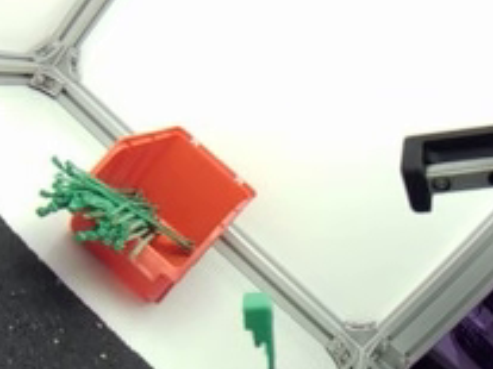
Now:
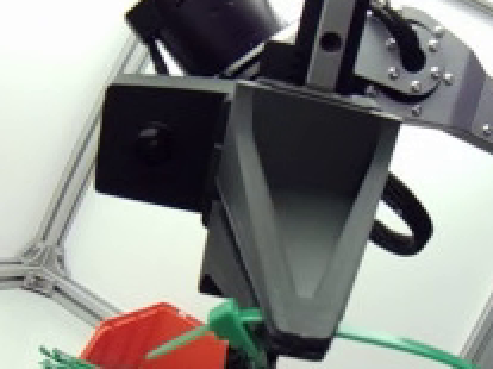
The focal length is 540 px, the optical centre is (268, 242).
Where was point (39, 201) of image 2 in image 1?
[62, 0]
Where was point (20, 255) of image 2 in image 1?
[32, 52]
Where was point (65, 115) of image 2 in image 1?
out of view
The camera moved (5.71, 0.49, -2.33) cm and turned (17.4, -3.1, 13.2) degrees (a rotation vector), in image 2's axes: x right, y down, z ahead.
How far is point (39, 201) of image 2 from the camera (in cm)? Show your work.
In image 1: (62, 0)
Lens distortion: too large to triangulate
Estimated depth ~ 86.7 cm
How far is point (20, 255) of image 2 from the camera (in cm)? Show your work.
In image 1: (32, 52)
Lens distortion: too large to triangulate
Estimated depth ~ 87.5 cm
